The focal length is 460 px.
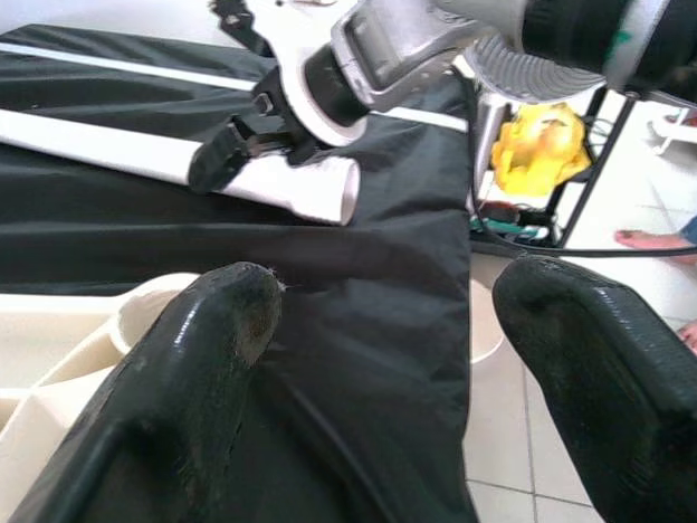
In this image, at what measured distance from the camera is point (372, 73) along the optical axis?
0.235 meters

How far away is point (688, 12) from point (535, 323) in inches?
5.82

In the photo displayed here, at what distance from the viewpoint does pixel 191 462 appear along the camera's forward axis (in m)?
0.062

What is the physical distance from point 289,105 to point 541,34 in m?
0.130

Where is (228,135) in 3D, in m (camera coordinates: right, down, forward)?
(-0.076, -0.079, 0.288)

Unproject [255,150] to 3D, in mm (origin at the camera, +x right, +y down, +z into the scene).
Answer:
(-59, -70, 287)

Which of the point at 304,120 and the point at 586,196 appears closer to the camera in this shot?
the point at 304,120

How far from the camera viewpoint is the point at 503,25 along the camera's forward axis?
197 mm

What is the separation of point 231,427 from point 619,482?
2.36 inches

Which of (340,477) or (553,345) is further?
(340,477)

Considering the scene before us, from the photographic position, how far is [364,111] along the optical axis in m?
0.253

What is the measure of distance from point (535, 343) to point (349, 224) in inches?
11.48

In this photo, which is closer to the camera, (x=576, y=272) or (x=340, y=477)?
(x=576, y=272)

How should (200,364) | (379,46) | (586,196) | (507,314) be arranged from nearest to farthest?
1. (200,364)
2. (507,314)
3. (379,46)
4. (586,196)

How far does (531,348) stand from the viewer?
3.48 inches

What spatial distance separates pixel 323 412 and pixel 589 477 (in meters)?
0.204

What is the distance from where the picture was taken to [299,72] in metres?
0.245

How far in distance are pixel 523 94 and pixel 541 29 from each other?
100 millimetres

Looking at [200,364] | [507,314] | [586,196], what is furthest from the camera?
[586,196]

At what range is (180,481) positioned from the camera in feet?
0.200

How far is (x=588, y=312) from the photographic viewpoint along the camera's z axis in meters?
0.071

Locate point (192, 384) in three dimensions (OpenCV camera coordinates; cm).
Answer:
(-2.2, 1.7, 6.3)

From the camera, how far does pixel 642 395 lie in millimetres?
59
